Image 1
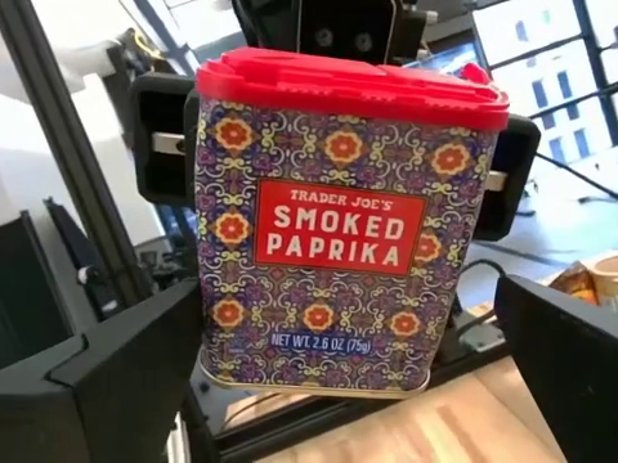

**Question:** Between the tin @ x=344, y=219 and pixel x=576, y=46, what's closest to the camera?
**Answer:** the tin @ x=344, y=219

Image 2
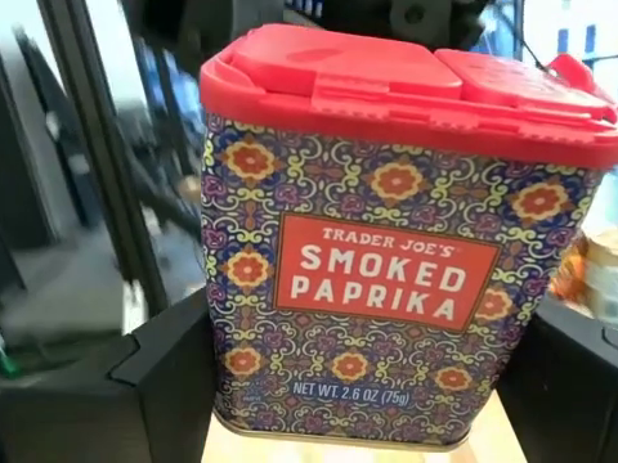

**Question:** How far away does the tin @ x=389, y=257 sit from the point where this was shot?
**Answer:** 7.1 cm

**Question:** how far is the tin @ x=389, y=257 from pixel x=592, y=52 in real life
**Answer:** 473.1 cm

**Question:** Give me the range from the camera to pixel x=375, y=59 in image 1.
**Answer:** 19.3 cm

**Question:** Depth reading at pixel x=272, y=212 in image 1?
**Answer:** 8.6 cm

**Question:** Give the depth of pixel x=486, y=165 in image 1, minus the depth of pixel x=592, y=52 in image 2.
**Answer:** -360.1 cm

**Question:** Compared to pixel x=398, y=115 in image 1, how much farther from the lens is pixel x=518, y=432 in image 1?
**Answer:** 35.2 cm

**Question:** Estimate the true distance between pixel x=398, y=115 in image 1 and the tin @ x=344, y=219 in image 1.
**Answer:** 2.3 cm

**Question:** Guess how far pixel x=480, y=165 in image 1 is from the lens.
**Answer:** 8.2 cm

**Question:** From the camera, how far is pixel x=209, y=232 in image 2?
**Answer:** 7.2 cm

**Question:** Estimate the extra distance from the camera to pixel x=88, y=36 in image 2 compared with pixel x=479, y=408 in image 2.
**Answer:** 34.8 cm

